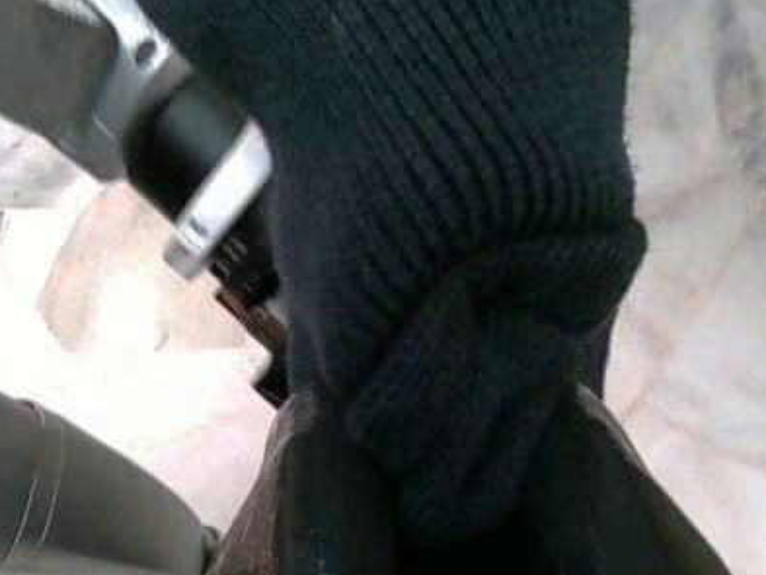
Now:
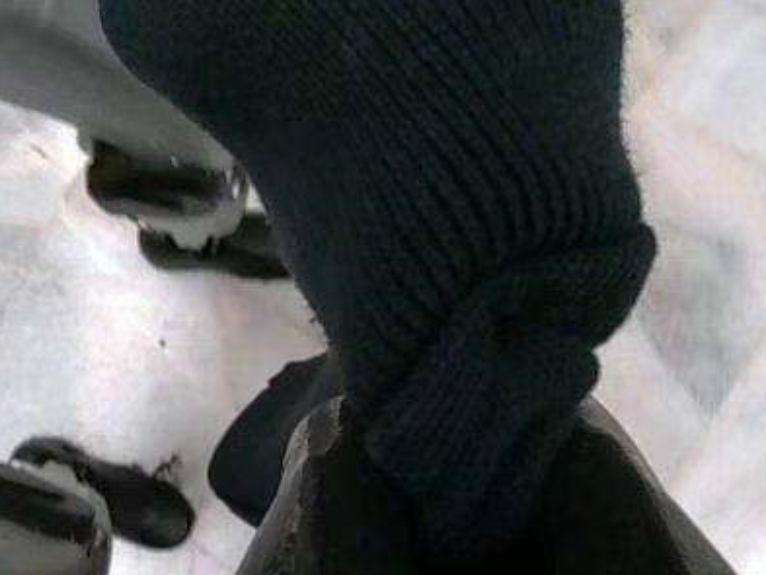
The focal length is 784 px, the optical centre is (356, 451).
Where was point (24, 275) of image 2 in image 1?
out of view
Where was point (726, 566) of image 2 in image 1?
on the gripper
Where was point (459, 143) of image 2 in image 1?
on the gripper
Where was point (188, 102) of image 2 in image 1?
on the gripper
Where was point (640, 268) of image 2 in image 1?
on the gripper
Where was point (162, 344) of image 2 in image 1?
out of view
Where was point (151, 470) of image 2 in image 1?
out of view
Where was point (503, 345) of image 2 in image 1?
on the gripper
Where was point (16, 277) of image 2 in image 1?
out of view
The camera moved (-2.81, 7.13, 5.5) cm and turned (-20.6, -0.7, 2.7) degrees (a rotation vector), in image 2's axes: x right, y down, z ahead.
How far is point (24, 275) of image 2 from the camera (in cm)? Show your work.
Same point in image 1: out of view, so can't triangulate
Depth ≈ 75.6 cm
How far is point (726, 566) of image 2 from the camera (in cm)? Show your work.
Same point in image 1: it moves with the camera, so can't triangulate
Depth ≈ 6.0 cm
